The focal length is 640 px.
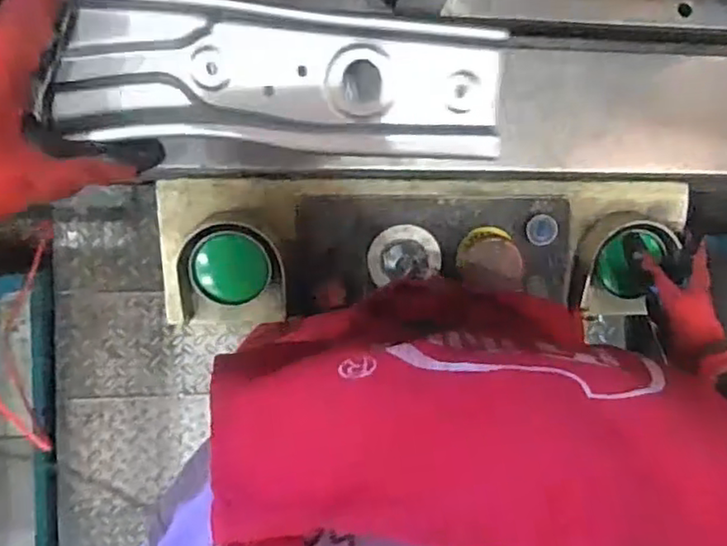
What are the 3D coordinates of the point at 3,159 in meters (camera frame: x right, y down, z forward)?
(-0.164, -0.053, 0.312)

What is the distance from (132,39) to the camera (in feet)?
1.133

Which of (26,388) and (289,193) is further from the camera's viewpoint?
(26,388)

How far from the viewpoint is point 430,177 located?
0.587 m

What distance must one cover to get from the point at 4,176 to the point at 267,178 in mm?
279

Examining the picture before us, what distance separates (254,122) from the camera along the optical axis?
371 mm

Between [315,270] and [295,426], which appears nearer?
[295,426]

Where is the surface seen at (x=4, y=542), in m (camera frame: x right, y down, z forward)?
(-0.730, 0.551, 1.429)

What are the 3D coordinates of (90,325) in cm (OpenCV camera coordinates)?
(-54.7, 10.4, 137.1)

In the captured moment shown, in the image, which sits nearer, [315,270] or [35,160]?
[35,160]

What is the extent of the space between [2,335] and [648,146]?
131.6 cm

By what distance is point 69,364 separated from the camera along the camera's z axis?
1368 mm

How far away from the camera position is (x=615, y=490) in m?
0.219

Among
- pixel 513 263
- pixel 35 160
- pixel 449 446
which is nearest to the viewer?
pixel 449 446

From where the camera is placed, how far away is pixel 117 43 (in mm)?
345

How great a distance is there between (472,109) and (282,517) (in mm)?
261

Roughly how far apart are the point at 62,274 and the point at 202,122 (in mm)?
1121

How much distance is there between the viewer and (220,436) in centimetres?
23.2

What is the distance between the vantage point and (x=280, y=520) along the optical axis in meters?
0.203

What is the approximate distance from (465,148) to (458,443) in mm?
205

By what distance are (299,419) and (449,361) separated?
0.064m

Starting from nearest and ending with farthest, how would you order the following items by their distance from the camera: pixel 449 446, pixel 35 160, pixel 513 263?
pixel 449 446
pixel 35 160
pixel 513 263

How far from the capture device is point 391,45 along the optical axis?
360 mm
